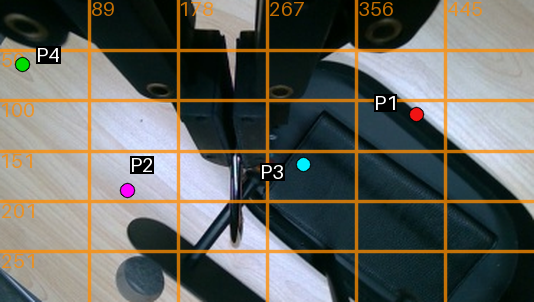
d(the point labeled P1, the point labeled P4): 38.0 cm
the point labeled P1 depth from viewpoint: 28.5 cm
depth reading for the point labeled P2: 30.5 cm
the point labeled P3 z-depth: 29.1 cm
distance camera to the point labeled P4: 30.3 cm
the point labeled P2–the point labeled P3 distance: 17.4 cm
